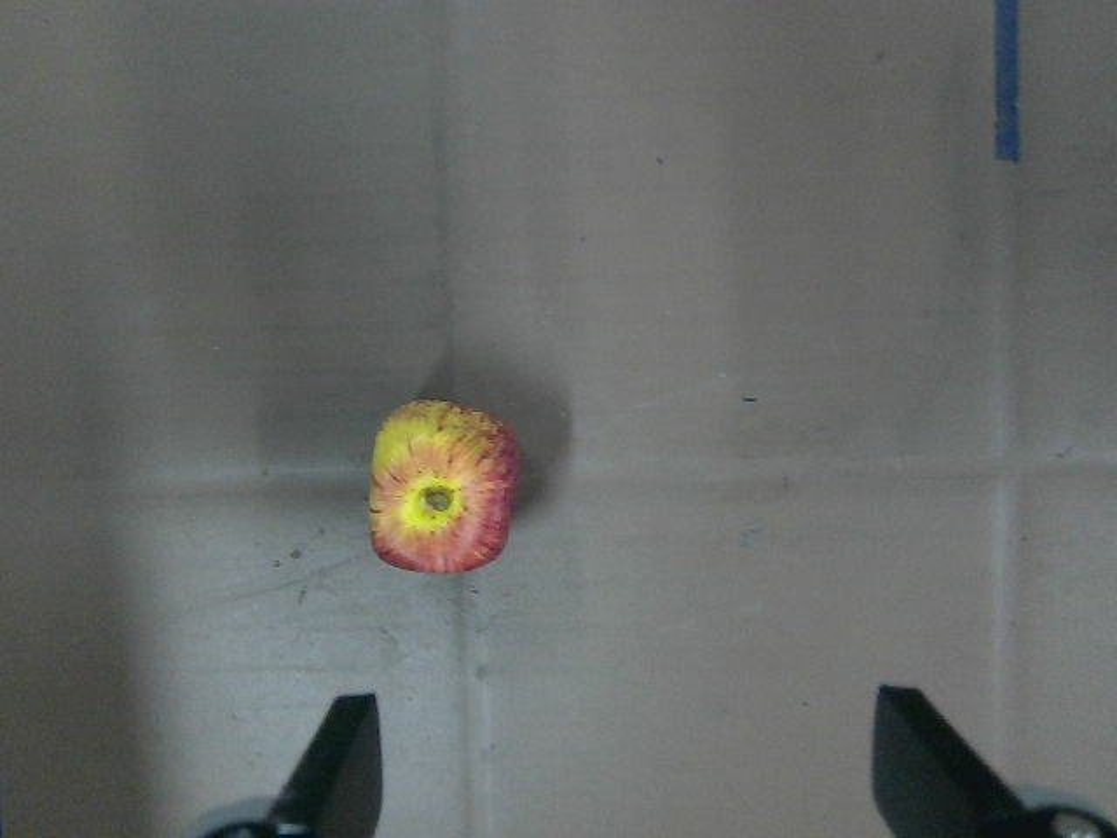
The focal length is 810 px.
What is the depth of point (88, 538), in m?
0.372
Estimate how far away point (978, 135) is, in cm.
34.9
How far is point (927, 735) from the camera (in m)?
0.127
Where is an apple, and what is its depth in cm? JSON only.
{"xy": [444, 458], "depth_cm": 30.4}
